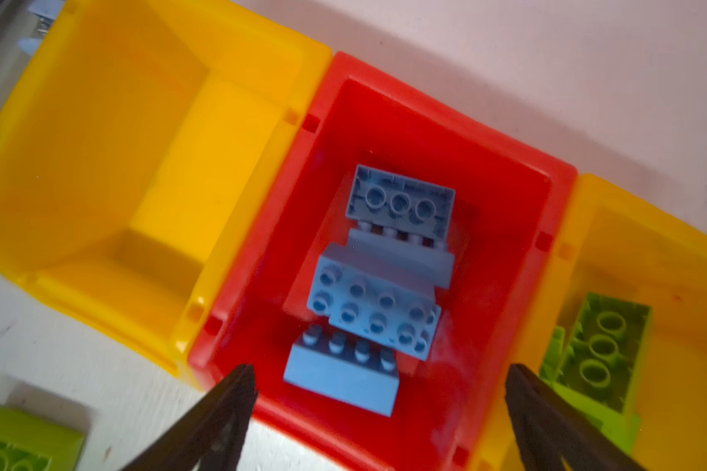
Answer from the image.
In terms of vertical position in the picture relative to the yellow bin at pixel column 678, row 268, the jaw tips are further down.
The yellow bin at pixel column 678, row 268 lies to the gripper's right.
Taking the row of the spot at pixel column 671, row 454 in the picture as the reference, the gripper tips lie above it.
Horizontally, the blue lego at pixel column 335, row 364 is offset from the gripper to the left.
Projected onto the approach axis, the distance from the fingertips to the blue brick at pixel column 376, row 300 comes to 5 centimetres.
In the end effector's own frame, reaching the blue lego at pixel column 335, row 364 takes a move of 2 centimetres left, 5 centimetres down and 4 centimetres forward.
